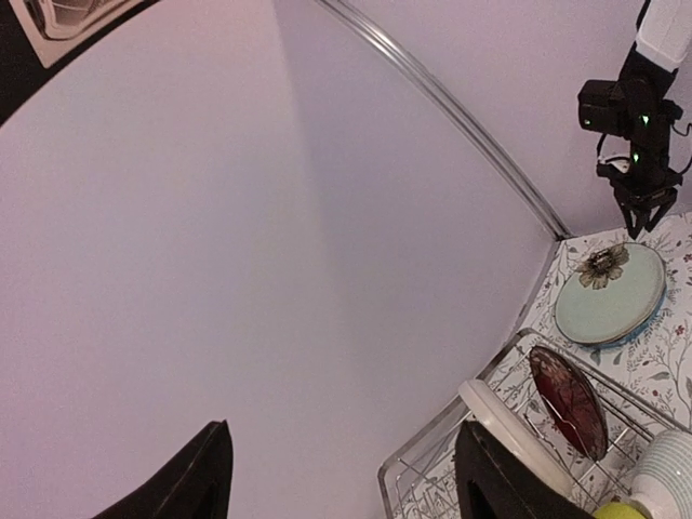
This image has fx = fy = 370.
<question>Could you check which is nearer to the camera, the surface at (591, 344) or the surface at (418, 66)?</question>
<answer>surface at (591, 344)</answer>
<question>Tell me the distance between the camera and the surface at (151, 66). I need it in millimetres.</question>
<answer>519</answer>
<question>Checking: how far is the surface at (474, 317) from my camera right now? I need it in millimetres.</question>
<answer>650</answer>
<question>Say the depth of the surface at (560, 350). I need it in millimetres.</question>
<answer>507</answer>
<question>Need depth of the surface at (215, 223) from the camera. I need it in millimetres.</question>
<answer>527</answer>
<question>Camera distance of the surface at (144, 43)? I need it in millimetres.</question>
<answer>518</answer>
